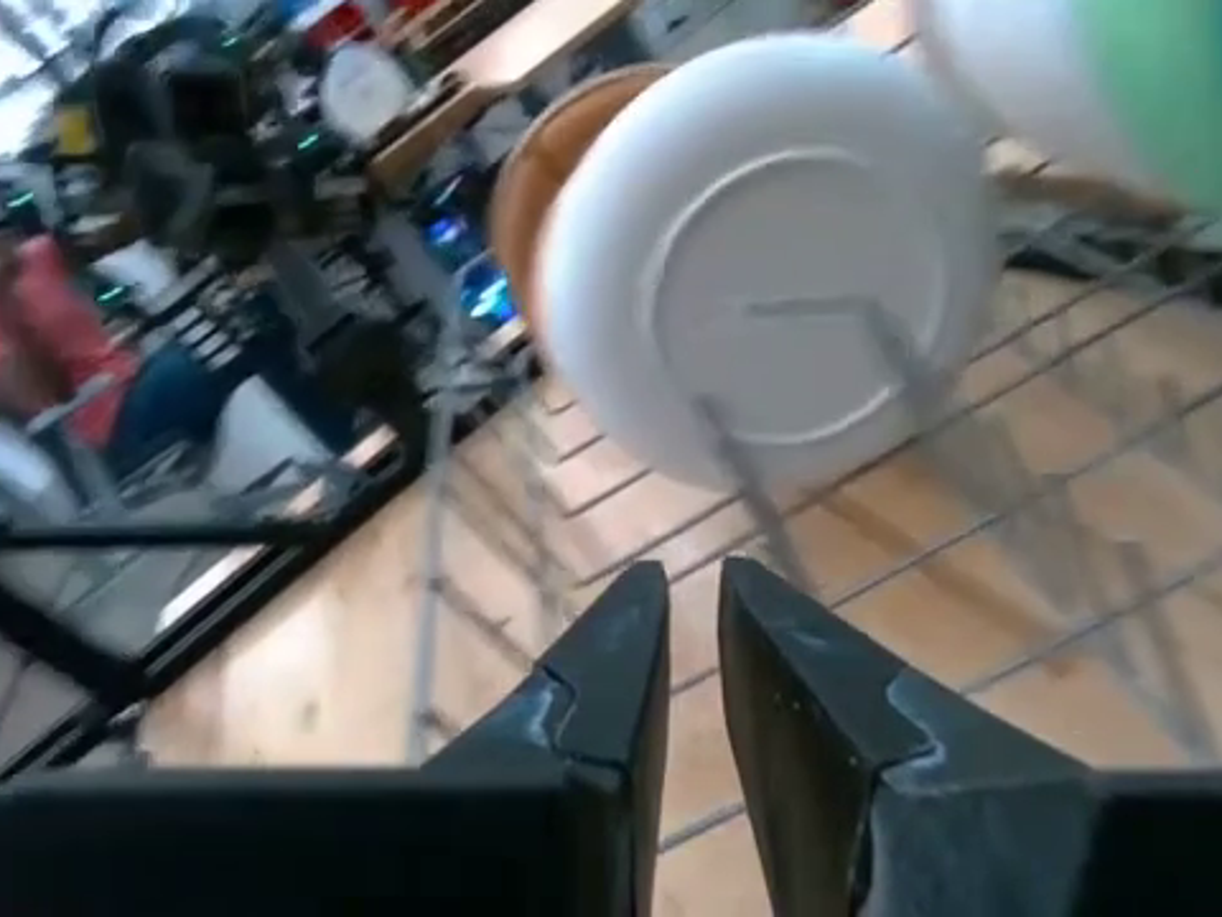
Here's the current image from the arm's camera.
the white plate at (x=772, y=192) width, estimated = 18.9 cm
